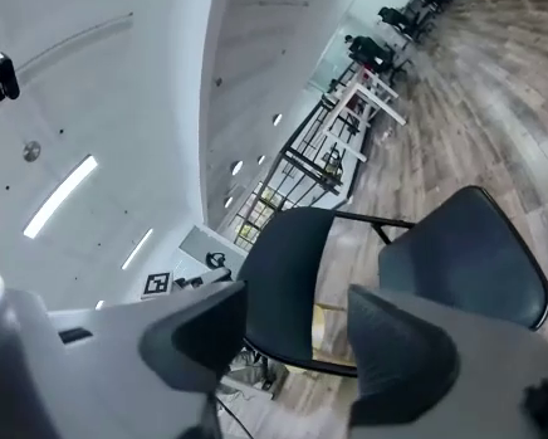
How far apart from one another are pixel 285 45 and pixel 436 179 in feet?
21.052

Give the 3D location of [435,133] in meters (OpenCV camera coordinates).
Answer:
(1.253, -0.640, 1.052)

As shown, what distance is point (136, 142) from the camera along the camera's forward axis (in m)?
3.278

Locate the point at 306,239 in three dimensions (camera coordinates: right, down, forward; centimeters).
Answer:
(8.8, 5.7, 52.0)

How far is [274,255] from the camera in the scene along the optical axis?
0.486 metres

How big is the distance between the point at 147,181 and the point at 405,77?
624.0cm

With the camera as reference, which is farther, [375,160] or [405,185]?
[375,160]

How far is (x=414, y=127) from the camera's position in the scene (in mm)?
1396

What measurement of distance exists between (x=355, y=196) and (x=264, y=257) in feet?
5.886

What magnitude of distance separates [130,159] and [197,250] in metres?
3.133

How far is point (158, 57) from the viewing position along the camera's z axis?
1.619m

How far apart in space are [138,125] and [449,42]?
5.182 metres

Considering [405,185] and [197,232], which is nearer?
[405,185]

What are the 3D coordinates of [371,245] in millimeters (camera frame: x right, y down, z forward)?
(706, 210, 1276)

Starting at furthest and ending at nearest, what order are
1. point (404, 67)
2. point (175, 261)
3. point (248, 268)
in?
point (175, 261), point (404, 67), point (248, 268)

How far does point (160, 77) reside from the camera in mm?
1879

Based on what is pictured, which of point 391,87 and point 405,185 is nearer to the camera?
point 405,185

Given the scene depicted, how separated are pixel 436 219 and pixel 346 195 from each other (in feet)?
5.619

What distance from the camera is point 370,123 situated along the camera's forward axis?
2.778 m

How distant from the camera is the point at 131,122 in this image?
2815 mm

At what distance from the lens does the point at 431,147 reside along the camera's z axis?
1055mm

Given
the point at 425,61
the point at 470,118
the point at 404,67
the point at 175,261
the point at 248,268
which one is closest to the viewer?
the point at 248,268

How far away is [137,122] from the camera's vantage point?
285.1 cm
